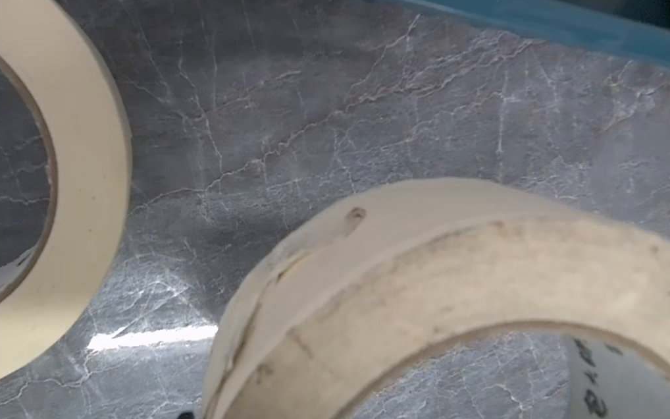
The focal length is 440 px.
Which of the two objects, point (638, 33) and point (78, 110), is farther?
point (638, 33)

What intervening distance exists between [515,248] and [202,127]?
0.373 feet

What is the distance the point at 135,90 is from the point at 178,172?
0.031 meters

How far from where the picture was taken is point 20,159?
129mm

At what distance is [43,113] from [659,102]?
267 millimetres

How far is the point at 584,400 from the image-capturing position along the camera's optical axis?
0.416ft

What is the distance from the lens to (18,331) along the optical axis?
110 millimetres

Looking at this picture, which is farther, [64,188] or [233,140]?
[233,140]

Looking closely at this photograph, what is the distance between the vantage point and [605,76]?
226mm

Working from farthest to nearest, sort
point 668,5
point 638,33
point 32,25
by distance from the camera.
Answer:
point 668,5 → point 638,33 → point 32,25

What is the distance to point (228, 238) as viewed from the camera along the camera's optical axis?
0.166 m

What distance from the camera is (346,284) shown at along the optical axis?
68 mm

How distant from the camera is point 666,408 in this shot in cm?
10.3

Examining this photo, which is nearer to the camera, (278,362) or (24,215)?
(278,362)

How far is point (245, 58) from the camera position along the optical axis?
153 millimetres

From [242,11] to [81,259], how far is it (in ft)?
0.311

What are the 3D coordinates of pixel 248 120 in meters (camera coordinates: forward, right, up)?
(0.159, -0.033, 0.031)

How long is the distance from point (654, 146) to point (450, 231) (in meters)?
0.226

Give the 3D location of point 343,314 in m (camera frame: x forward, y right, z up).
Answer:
(0.068, 0.000, -0.015)

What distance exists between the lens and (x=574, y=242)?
0.075 m

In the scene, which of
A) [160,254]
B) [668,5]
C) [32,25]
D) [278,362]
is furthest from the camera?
[668,5]

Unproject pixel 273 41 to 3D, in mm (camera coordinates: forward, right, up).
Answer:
(156, -23, 57)

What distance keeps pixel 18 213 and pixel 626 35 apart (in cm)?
18.3
